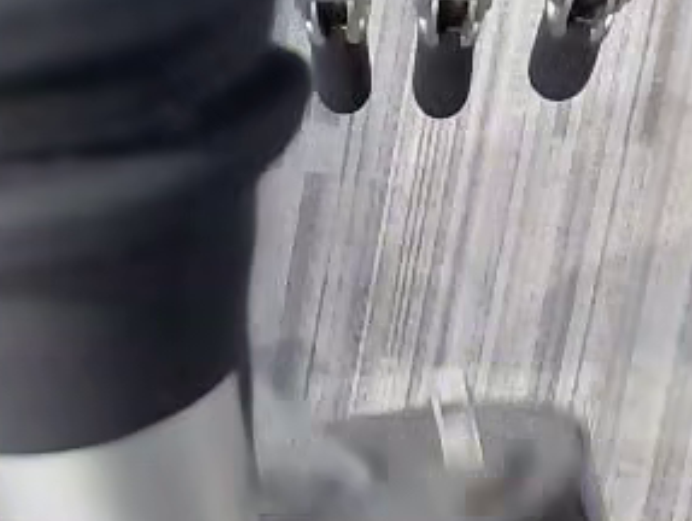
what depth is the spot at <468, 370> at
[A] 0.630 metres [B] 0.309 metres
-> A
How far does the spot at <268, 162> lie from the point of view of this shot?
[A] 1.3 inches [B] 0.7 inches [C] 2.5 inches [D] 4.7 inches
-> C
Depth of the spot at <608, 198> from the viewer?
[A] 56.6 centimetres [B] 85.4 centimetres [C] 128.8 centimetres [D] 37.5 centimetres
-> A
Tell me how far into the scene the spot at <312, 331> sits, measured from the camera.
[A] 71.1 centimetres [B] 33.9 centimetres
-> A
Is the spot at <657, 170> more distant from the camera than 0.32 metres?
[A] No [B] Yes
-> B
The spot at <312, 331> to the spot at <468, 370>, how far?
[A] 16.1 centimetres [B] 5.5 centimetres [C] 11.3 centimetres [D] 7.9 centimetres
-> A
